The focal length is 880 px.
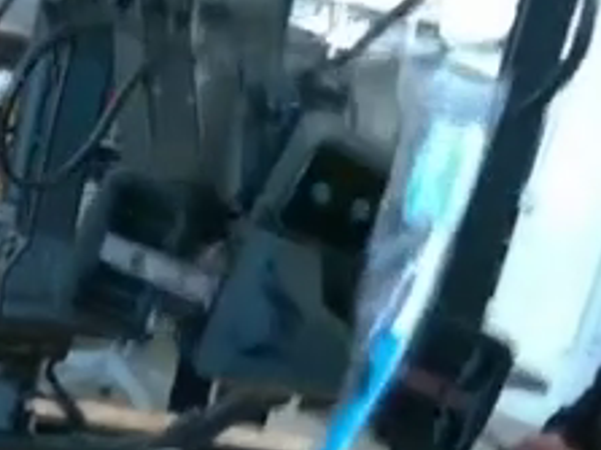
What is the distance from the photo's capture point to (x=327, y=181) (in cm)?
37.6

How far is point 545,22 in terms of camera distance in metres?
0.69

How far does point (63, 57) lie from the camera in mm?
559

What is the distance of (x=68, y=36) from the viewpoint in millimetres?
563

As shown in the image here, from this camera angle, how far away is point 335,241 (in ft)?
1.23

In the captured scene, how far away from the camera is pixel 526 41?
68.9 cm

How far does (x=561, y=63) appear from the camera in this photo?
2.265 ft
